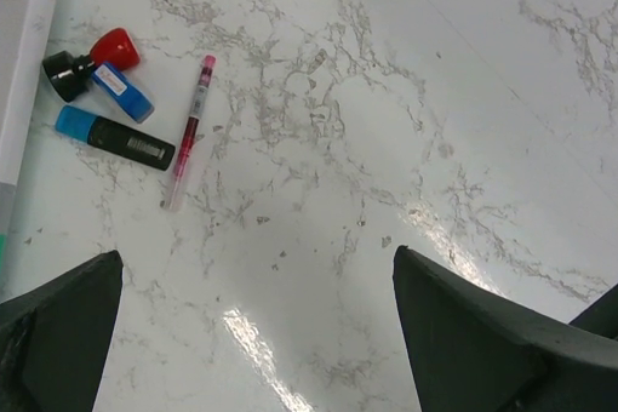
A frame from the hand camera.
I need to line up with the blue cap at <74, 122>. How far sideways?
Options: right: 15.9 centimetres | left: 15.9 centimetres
left: 15.9 centimetres
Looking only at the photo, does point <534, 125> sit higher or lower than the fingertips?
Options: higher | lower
higher
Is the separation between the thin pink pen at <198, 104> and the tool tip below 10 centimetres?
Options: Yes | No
No
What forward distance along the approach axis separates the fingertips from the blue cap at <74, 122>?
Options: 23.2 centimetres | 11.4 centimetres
23.2 centimetres
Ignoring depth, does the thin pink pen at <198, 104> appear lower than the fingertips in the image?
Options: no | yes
no
